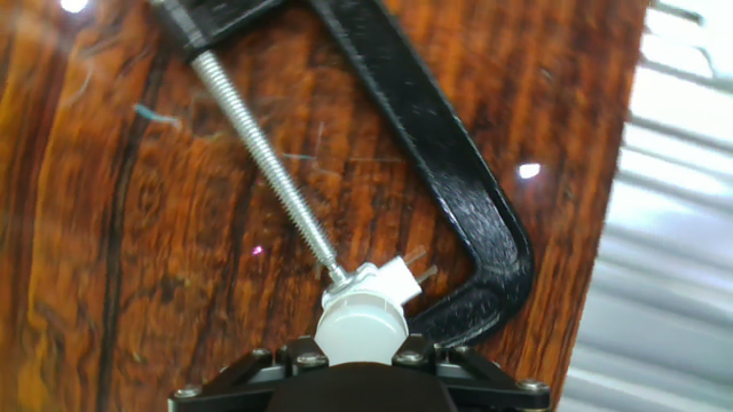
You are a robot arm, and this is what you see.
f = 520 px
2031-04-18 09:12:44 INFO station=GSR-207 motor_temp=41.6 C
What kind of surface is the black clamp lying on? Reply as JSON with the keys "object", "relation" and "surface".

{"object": "black clamp", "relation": "on", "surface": "brown wooden surface"}

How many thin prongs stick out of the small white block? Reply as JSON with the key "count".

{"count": 2}

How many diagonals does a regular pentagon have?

Five diagonals

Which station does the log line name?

The log line names station GSR-207.

is the socket stub @ x=391, y=280 closer than 690 millimetres to the camera
Answer yes or no.

yes

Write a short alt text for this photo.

Gripper at a white rounded part beside a black clamp on wood

